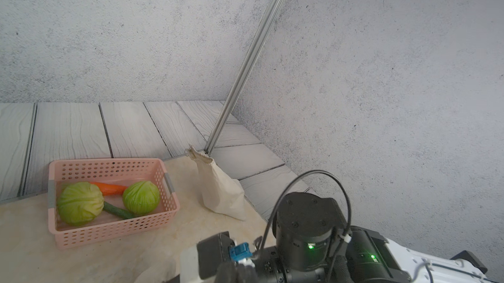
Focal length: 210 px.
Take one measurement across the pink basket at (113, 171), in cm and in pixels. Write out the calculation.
True span ≈ 21.6 cm
Edges: (111, 158), (114, 237)
Span in pixels = √((114 − 111)² + (237 − 158)²) = 79 px
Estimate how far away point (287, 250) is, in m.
0.220
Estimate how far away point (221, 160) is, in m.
1.063
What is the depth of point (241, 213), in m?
0.810
